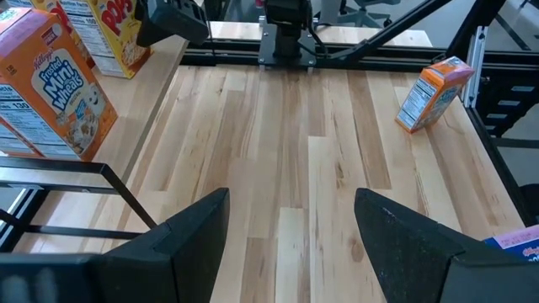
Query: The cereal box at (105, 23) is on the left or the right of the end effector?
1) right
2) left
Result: 2
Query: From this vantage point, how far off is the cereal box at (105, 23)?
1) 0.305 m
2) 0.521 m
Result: 1
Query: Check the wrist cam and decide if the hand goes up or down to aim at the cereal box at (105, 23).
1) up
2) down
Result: 1
